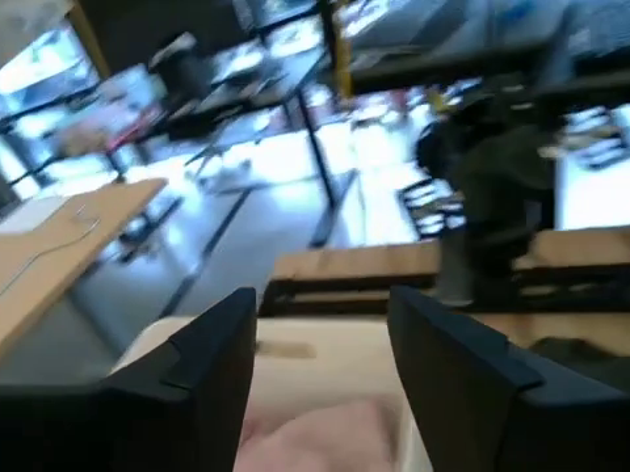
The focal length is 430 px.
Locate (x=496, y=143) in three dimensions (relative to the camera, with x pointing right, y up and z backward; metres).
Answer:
(0.170, 0.087, -0.416)

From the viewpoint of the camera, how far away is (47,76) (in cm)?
365.0

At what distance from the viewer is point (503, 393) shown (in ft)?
0.201

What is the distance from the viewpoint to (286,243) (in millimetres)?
2360

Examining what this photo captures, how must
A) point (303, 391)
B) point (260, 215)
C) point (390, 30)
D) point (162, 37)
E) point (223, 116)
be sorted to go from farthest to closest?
1. point (162, 37)
2. point (260, 215)
3. point (223, 116)
4. point (390, 30)
5. point (303, 391)

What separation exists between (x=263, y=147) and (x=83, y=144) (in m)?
1.687

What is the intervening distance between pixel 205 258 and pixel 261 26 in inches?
79.05

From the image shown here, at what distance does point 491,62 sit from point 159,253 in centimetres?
234.1

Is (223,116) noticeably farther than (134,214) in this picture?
Yes

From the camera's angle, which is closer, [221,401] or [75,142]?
[221,401]

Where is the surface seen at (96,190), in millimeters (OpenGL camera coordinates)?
(-809, 167, -1504)

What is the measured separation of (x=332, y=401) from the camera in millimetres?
400

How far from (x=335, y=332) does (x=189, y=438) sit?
0.334 metres

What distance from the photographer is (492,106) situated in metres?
0.433

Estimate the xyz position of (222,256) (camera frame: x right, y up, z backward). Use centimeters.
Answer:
(-54.1, -11.9, -243.1)

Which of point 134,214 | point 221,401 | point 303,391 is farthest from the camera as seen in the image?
point 134,214

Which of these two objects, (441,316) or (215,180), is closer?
(441,316)

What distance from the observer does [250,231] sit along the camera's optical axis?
8.493 feet

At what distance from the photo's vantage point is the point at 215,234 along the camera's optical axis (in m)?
2.677

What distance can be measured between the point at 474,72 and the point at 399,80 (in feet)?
0.508

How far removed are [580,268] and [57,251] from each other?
1.226m

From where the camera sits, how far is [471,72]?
81.6 cm

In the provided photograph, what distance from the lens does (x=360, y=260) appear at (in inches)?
32.45
